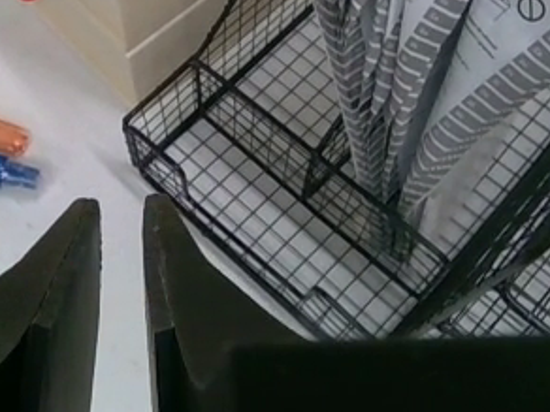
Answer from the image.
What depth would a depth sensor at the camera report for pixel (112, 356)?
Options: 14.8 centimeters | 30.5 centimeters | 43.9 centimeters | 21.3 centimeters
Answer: 43.9 centimeters
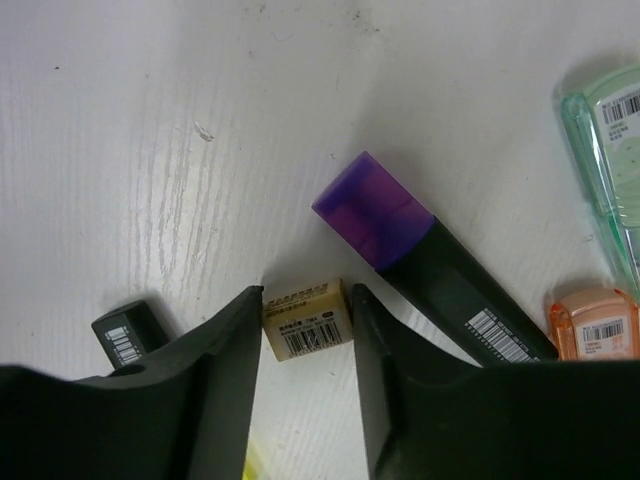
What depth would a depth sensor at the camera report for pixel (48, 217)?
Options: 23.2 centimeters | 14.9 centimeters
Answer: 14.9 centimeters
